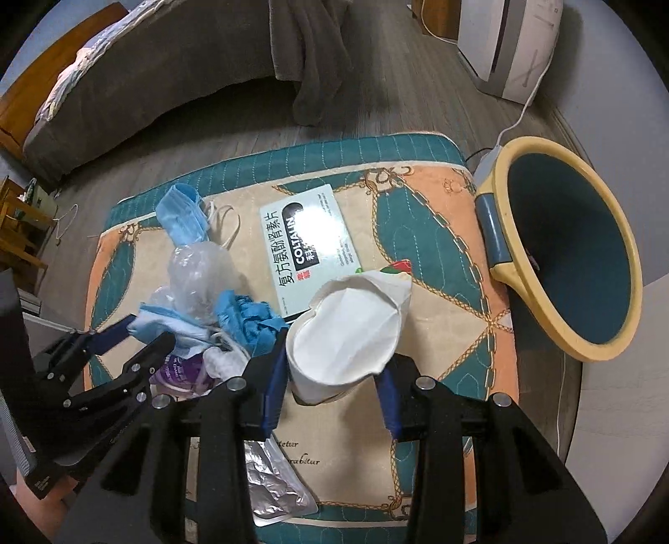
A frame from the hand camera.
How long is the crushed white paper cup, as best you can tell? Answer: 2.6 inches
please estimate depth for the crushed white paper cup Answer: 4.0 inches
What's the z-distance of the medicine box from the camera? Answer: 8.1 inches
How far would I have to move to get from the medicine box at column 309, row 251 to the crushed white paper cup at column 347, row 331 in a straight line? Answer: 4.5 inches
